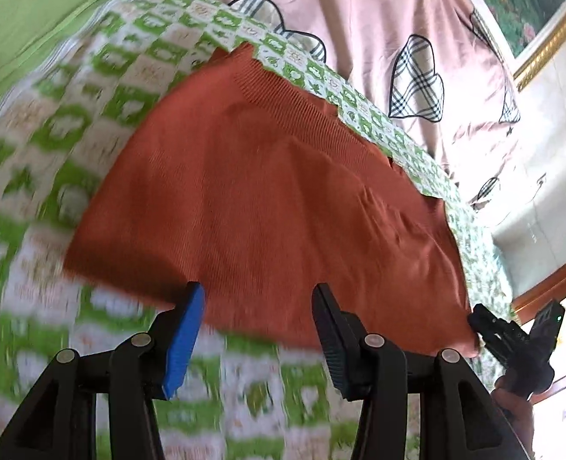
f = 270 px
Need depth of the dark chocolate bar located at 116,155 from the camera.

not in this picture

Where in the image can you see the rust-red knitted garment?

263,205

